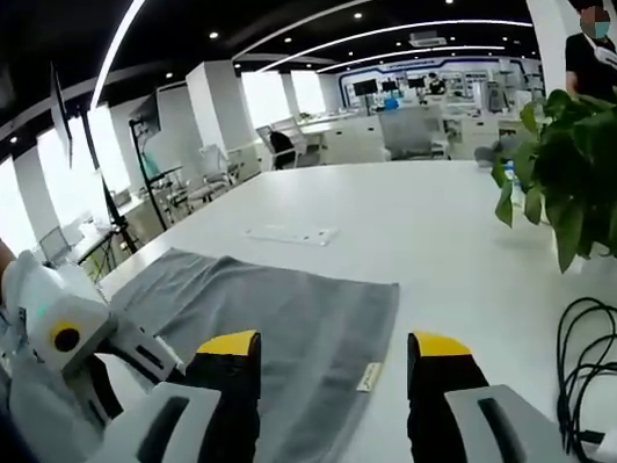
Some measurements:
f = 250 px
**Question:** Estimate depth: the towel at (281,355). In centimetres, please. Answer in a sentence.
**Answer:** The z-distance from the camera to the towel at (281,355) is 29.8 centimetres.

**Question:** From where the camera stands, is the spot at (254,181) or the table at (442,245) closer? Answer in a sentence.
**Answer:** In the depth comparison of the spot at (254,181) and the table at (442,245), the closer one is the table at (442,245).

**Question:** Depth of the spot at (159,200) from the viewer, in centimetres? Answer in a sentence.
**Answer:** The estimated depth of the spot at (159,200) from the camera is 218.0 centimetres.

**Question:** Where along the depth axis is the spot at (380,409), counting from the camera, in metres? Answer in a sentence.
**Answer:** Along the camera's viewing axis, the spot at (380,409) is 0.199 metres out.

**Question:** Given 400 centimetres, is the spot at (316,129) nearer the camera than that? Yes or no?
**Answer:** Yes.

